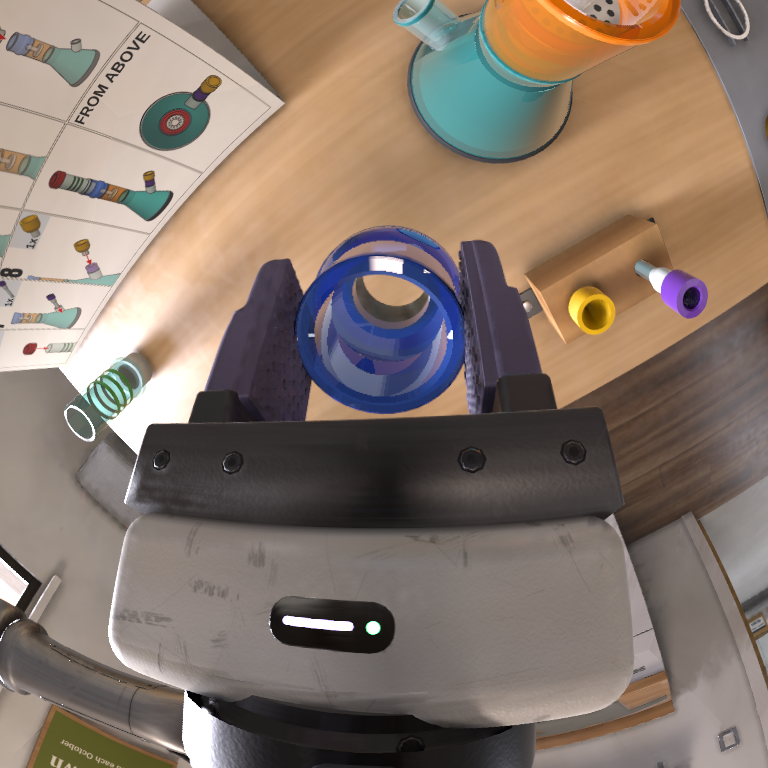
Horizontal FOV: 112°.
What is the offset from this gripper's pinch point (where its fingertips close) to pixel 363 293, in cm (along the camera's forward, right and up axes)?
(5.3, -0.9, 1.2)

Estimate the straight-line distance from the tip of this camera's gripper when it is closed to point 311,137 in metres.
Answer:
0.220

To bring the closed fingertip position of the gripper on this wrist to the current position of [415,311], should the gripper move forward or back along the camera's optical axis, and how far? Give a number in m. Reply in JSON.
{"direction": "forward", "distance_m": 0.047}

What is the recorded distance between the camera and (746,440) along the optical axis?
51.42 inches

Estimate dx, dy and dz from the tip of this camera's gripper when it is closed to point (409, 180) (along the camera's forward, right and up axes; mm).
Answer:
(149, 21, 128)

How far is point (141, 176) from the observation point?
0.773ft

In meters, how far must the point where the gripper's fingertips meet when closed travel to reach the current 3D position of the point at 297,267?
0.219

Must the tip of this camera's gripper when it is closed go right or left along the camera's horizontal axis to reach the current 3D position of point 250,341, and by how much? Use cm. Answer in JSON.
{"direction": "left", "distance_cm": 3.3}

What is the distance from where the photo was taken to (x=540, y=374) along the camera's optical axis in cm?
7.7

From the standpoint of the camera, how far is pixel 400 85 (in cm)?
23.8

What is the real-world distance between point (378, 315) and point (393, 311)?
12 mm

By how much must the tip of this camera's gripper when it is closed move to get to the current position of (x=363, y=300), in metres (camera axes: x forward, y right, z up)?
(0.048, -0.008, 0.008)

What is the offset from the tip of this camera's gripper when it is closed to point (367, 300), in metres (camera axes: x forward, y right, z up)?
(0.053, -0.007, 0.009)

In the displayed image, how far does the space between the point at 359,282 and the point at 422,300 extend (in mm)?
30

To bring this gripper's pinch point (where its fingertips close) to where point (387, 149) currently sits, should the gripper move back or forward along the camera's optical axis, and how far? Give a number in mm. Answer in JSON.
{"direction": "forward", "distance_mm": 138}

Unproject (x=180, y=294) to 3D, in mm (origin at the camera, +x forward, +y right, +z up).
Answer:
(344, -200, 88)

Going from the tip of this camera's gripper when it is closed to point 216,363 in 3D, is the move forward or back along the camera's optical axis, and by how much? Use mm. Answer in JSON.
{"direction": "back", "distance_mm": 35}

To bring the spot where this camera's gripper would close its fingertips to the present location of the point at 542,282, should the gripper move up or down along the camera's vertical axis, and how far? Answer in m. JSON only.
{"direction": "up", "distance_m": 0.046}

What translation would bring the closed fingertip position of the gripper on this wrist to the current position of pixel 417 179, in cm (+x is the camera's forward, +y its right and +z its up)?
(14.8, 2.7, 12.8)
